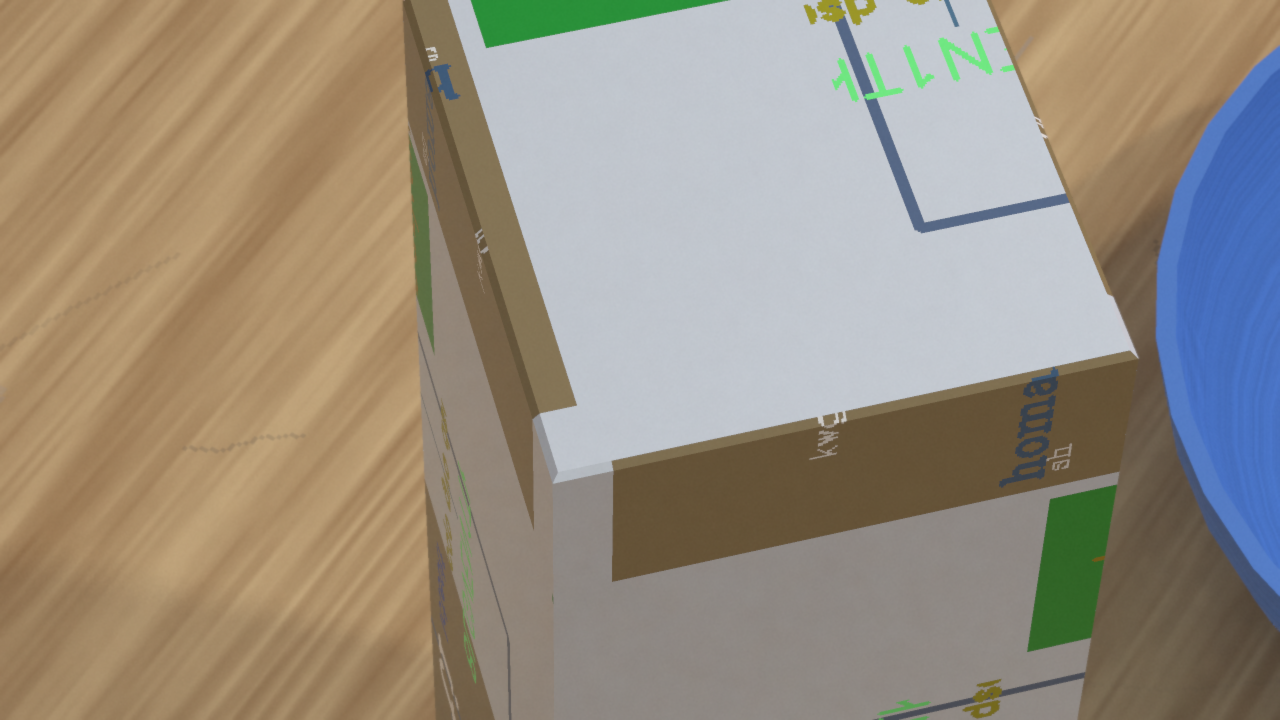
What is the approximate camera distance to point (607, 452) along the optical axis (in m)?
0.488

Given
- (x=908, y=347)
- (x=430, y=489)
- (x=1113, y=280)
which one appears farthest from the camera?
(x=1113, y=280)

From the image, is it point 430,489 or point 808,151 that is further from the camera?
point 430,489

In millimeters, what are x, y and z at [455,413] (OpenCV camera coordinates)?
(-23, 7, 557)

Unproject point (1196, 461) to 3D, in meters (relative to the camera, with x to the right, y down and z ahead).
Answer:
(0.082, 0.015, 0.665)

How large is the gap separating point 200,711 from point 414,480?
5.4 cm

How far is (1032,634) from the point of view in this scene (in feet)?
1.766

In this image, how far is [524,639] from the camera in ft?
1.760

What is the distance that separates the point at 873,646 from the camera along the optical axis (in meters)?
0.531

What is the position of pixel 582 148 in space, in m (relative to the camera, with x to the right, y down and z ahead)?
(-0.007, -0.024, 0.512)

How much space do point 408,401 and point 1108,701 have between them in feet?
0.404

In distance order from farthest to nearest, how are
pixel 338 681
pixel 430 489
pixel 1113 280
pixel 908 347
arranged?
1. pixel 1113 280
2. pixel 338 681
3. pixel 430 489
4. pixel 908 347

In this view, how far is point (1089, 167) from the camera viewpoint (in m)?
0.761

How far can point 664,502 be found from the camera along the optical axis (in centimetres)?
49.5

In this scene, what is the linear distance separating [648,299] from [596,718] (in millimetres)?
56

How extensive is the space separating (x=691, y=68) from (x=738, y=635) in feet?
0.214

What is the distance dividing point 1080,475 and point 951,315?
2.7 cm

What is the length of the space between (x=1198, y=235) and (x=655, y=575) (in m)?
0.217

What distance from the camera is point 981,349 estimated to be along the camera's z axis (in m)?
0.496

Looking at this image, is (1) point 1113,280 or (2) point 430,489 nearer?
(2) point 430,489

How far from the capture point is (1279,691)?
27.58 inches

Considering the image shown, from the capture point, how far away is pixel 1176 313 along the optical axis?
2.235 ft
